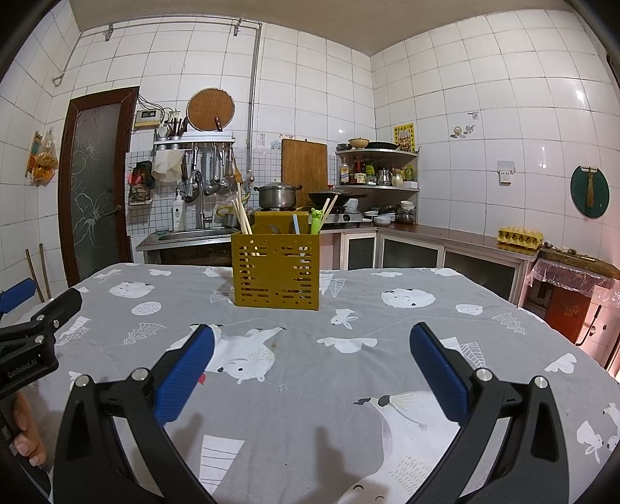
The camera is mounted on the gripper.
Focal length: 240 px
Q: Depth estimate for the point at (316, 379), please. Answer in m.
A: 0.233 m
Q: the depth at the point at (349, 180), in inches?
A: 81.0 in
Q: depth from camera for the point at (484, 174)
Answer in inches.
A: 53.7 in
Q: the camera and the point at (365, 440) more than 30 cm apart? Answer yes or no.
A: no
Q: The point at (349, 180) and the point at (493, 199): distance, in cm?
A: 125.2 cm
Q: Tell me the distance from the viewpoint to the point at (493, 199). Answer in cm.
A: 133.2 cm
